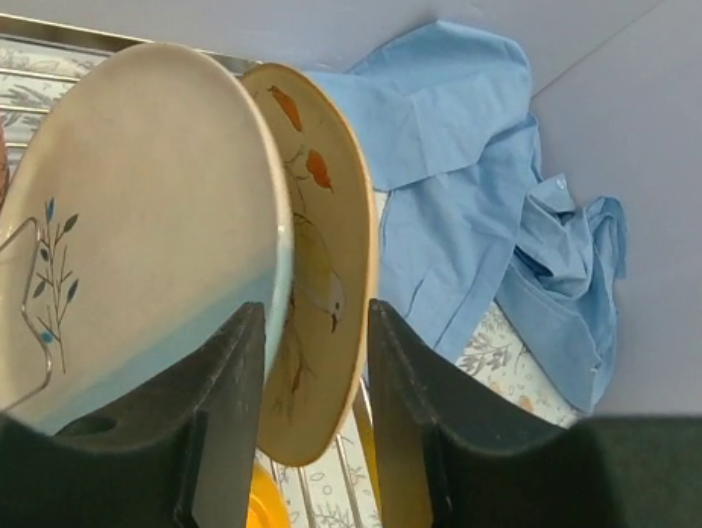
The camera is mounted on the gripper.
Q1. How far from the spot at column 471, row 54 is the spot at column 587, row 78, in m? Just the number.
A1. 0.160

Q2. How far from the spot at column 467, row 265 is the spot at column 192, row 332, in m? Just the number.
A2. 0.360

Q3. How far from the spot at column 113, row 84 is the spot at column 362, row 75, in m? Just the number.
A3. 0.336

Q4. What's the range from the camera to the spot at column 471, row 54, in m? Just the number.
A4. 0.569

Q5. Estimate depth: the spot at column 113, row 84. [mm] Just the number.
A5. 283

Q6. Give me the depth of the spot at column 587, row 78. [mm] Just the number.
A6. 647

